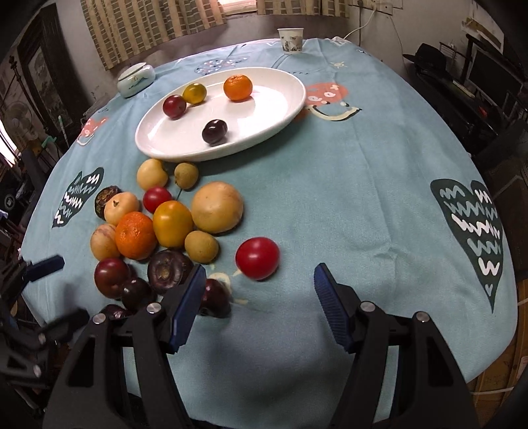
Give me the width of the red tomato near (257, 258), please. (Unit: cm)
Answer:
3.2 cm
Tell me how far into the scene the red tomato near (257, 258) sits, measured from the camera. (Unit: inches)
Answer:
5.3 in
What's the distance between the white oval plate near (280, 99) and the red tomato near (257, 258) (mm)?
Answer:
243 mm
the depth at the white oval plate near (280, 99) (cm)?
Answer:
26.6 cm
